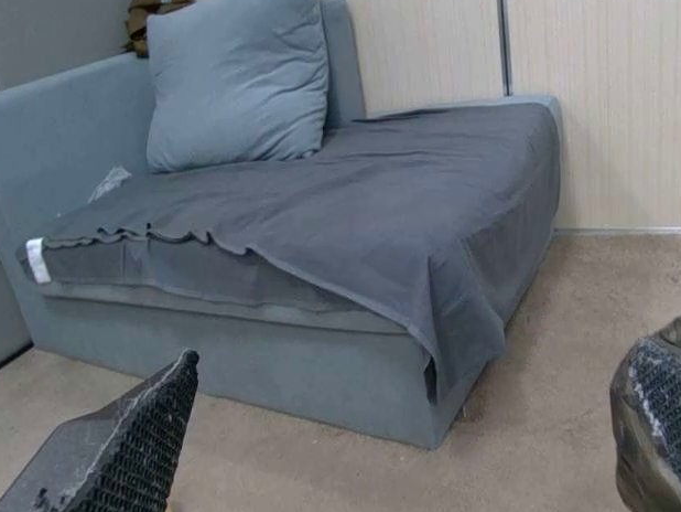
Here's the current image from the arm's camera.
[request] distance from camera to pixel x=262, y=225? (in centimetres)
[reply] 98.6 cm
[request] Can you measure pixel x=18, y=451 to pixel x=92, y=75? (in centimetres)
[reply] 87.7 cm
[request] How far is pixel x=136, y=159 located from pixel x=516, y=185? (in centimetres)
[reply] 120.4 cm
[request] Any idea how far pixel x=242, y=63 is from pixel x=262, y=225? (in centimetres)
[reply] 59.8 cm
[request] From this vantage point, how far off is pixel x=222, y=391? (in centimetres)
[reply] 115.1 cm
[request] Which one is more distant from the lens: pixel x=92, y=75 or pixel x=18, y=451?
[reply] Pixel x=92, y=75
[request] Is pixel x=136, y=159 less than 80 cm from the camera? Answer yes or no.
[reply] No
